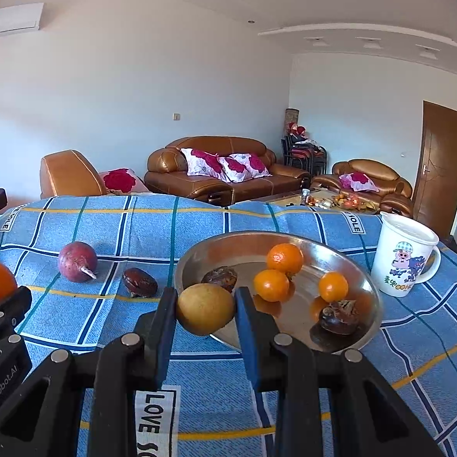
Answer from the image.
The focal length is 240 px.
If a grayscale depth render shows close things white and distant things black, which would be blacker, the small yellow-brown round fruit located at (206, 307) or the white cartoon mug?
[A] the white cartoon mug
[B] the small yellow-brown round fruit
[A] the white cartoon mug
Imagine walking toward the camera from a point far beyond both objects along its line of sight. Which would you reach second, the small yellow-brown round fruit located at (206, 307) or the white cartoon mug?
[A] the white cartoon mug
[B] the small yellow-brown round fruit
[B] the small yellow-brown round fruit
Suppose a tracker confused the two and placed the white cartoon mug at the small yellow-brown round fruit located at (206, 307)'s location. In the image, is its error toward the right or left?
[A] left
[B] right
[A] left
A list of the two items meant to run from right to left was accidentally written left to right. Which item heads that mistaken list, the small yellow-brown round fruit located at (206, 307) or the white cartoon mug?
[A] the white cartoon mug
[B] the small yellow-brown round fruit
[B] the small yellow-brown round fruit
